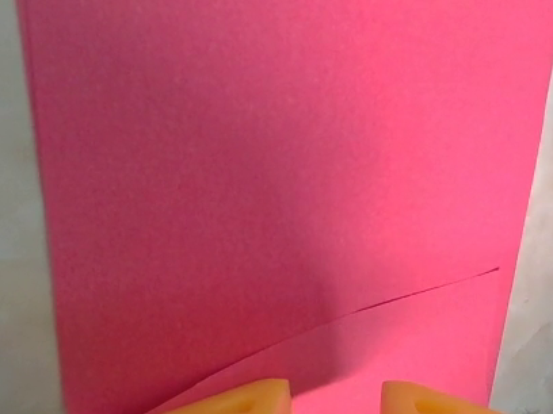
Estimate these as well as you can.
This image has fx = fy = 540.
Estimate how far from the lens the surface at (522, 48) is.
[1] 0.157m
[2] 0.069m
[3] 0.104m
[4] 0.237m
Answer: [3]
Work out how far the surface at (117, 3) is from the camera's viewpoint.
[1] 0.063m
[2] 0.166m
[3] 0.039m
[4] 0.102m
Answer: [1]
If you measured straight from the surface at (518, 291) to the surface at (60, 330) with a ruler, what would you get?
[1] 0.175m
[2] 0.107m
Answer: [2]
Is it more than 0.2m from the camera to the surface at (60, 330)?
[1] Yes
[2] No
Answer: [2]
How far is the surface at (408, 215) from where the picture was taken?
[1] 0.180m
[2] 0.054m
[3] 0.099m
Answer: [3]
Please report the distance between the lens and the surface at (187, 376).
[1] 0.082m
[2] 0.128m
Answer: [1]
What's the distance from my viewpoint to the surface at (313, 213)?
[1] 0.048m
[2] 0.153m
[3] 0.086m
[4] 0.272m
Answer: [3]
